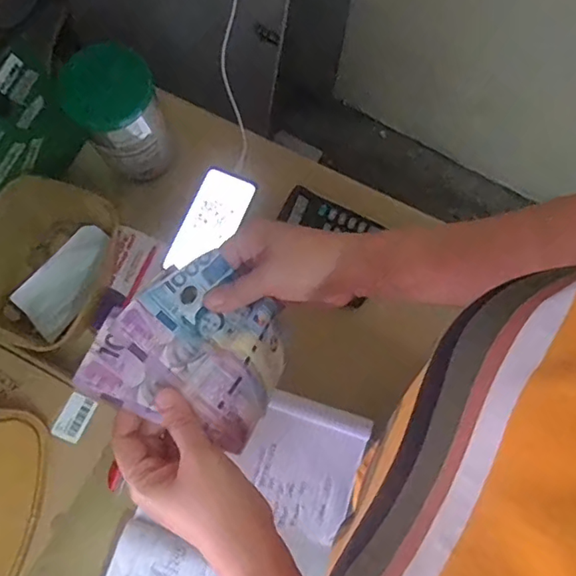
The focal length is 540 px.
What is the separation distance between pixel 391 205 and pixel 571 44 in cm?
92.1

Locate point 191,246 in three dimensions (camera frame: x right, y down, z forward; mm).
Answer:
(-126, -54, 701)

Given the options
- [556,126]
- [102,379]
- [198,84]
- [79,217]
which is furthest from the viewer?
[556,126]

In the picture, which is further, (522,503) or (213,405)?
(213,405)

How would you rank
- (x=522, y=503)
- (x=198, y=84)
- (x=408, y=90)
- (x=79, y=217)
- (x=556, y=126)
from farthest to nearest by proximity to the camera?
(x=556, y=126) → (x=408, y=90) → (x=198, y=84) → (x=79, y=217) → (x=522, y=503)

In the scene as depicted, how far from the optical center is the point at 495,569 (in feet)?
0.638

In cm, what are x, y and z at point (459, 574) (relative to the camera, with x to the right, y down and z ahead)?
(6.6, 10.9, 20.4)

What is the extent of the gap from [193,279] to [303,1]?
101.7 cm

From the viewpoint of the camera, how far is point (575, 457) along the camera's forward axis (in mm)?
193

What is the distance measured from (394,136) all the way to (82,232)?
3.279 feet

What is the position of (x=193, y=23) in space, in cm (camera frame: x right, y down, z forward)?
(-18.8, -52.3, 105.9)

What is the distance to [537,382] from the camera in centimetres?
22.2

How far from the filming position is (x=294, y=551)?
0.630 metres

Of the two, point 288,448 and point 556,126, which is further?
point 556,126

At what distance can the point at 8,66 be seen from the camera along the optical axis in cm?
55.9

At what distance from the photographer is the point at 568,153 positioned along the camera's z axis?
5.102 feet

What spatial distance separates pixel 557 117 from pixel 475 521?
1524 mm

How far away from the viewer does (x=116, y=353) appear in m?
0.393

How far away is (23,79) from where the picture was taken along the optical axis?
1.926 ft

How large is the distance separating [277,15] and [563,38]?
70.2 cm

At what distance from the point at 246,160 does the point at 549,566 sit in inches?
24.84

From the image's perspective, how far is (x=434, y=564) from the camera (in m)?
0.215

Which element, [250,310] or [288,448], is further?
[288,448]
